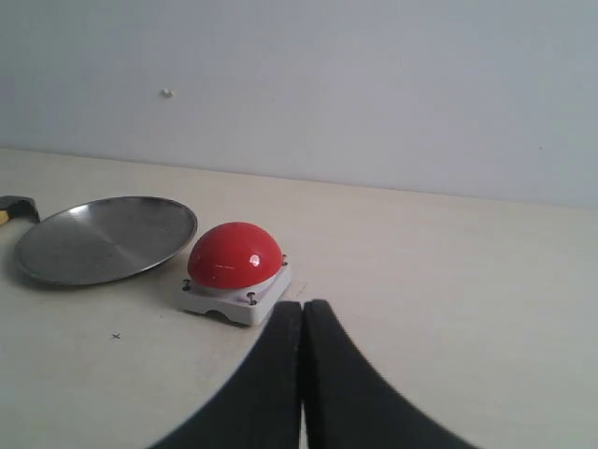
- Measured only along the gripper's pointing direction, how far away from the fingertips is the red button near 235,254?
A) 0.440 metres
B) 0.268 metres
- B) 0.268 metres
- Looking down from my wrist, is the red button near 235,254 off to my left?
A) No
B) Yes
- B) Yes
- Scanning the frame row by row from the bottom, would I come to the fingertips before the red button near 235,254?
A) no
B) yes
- B) yes
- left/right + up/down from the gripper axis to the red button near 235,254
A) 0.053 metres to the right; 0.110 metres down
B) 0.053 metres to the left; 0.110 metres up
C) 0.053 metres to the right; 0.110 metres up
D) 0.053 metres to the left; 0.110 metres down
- D) 0.053 metres to the left; 0.110 metres down
